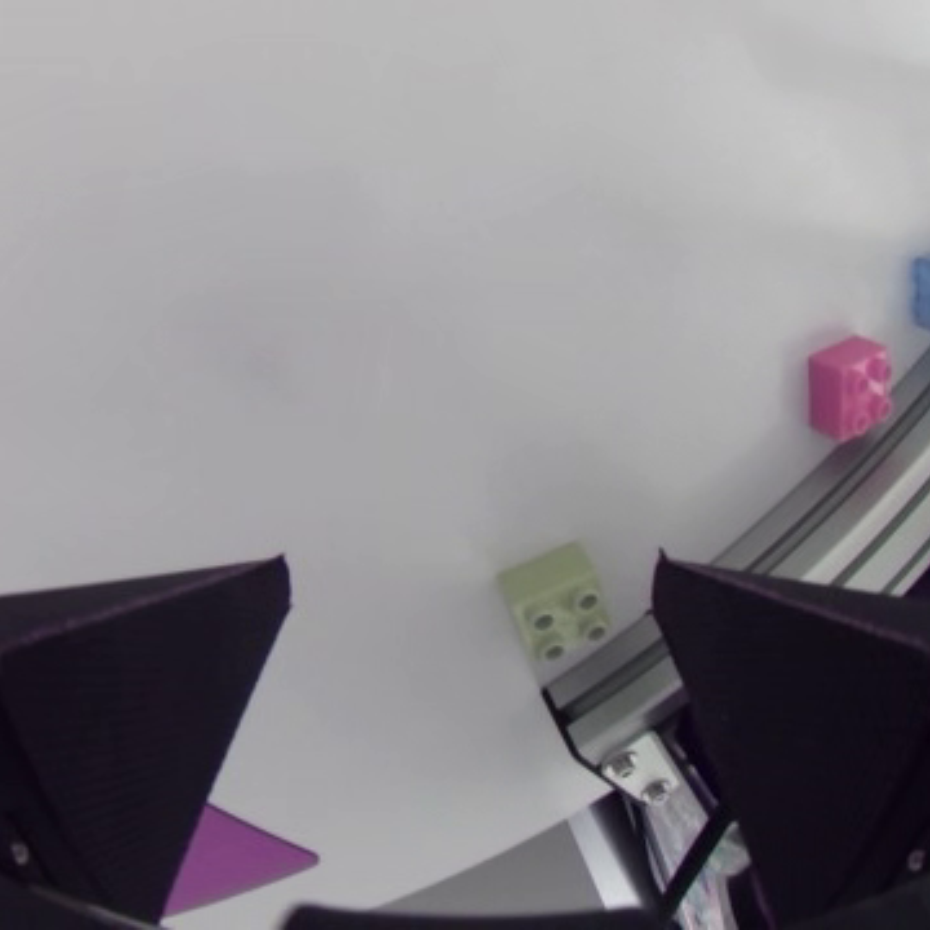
As the crow flies, the pale green duplo brick @ (x=554, y=590) to the pink brick @ (x=851, y=362) is 0.14 m.
To grasp the pale green duplo brick @ (x=554, y=590), the gripper must open about 0.03 m.
